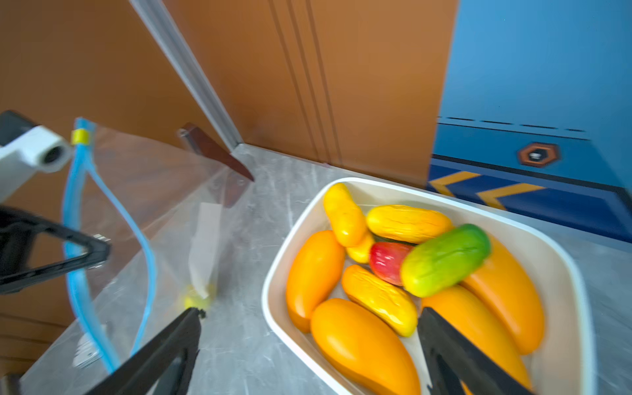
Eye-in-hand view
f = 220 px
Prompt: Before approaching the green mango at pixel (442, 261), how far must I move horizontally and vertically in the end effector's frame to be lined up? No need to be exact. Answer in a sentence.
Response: Aligning the claw with the green mango at pixel (442, 261) in the end effector's frame takes 16cm to the right and 10cm down.

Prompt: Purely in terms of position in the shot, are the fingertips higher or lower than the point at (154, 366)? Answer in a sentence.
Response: In the shot, the fingertips appear higher than the point at (154, 366).

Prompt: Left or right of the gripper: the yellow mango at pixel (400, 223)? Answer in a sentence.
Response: For alignment with the yellow mango at pixel (400, 223), the direction of travel is right.

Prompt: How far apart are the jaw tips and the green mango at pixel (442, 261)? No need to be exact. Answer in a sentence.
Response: The green mango at pixel (442, 261) sits 24cm from the gripper's fingertips.

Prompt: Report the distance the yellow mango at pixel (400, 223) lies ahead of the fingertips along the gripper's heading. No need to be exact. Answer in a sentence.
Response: The approach depth from the fingertips to the yellow mango at pixel (400, 223) is about 21cm.

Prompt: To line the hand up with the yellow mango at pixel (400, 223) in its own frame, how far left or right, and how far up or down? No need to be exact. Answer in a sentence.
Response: Aligning the claw with the yellow mango at pixel (400, 223) in the gripper's frame takes 13cm to the right and 9cm down.

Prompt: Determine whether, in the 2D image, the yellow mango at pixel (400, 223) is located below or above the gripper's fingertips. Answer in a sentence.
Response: The yellow mango at pixel (400, 223) appears above the gripper's fingertips in the 2D image.

